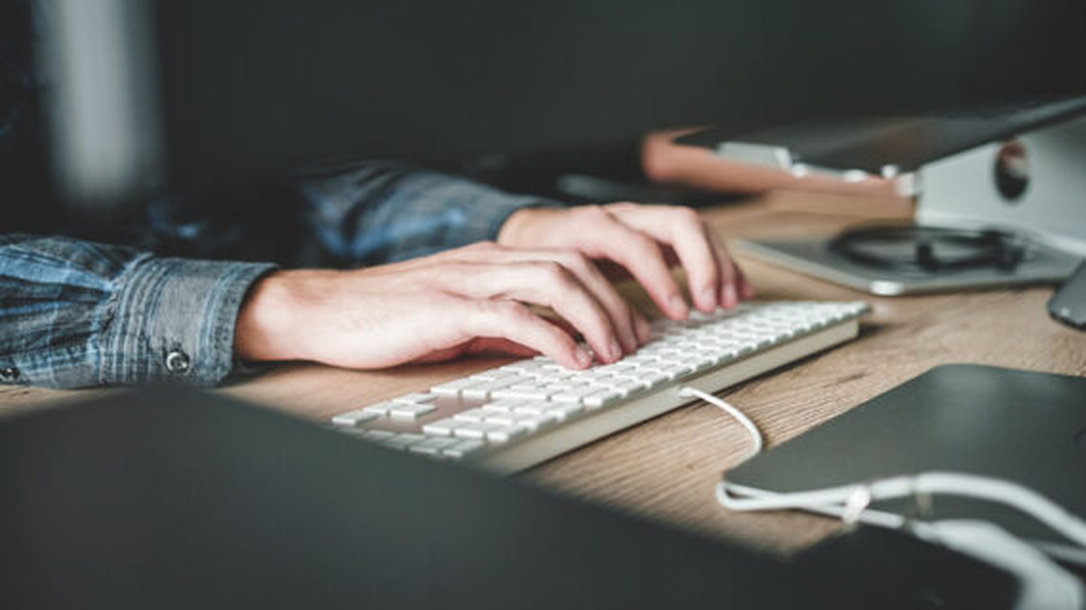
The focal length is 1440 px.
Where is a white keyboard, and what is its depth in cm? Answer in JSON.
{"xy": [599, 393], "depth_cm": 72.3}
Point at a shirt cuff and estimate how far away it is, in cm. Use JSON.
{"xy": [174, 321], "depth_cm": 83.0}
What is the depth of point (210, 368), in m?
0.827
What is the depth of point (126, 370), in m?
0.828
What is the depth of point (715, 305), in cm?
91.0
